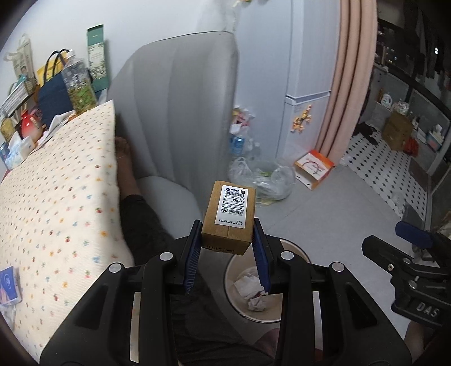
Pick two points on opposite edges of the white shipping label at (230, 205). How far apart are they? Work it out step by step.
Physical span ≈ 1.9 cm
Edge pixels: (218, 204), (246, 208)
Apparent span = √((246 − 218)² + (208 − 204)²) = 28 px
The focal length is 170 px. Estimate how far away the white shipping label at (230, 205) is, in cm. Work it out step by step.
Distance from the camera = focal length × physical span ÷ apparent span = 170 × 1.9 ÷ 28 = 11.5 cm
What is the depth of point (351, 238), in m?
0.806
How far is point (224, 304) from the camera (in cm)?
64.3
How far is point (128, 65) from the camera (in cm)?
39.8
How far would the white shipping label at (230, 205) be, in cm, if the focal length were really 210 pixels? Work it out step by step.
Distance from the camera = focal length × physical span ÷ apparent span = 210 × 1.9 ÷ 28 = 14.2 cm
